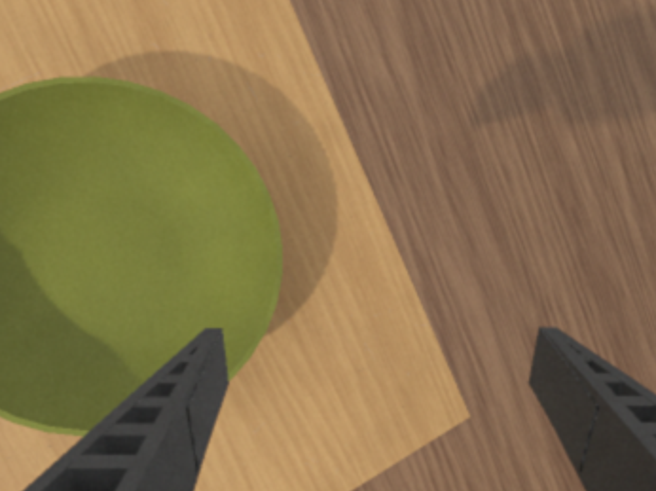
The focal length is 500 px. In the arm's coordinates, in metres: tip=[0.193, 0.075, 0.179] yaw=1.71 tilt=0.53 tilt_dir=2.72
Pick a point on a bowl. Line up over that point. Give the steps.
Bowl: at (80, 247)
Going straight down, the gripper lands at: (268, 320)
Error right in the picture ≈ -0.105 m
Error up in the picture ≈ 0.043 m
Picture right, in the arm's axes = (cos(yaw), sin(yaw)) = (cos(1.71), sin(1.71)) = (-0.139, 0.990)
Picture up, in the arm's axes = (-sin(yaw), cos(yaw)) = (-0.990, -0.139)
Move = error right × picture right + error up × picture up = -0.105 × (-0.139, 0.990) + 0.043 × (-0.990, -0.139) = (-0.028, -0.110) m
Target = tip + move = (0.193, 0.075) + (-0.028, -0.110) = (0.165, -0.035) m
Distance to move = √((-0.028)² + (-0.110)²) = 0.114 m
Lined up before the move (within 0.02 m)? 0.114 ≥ 0.02, so no
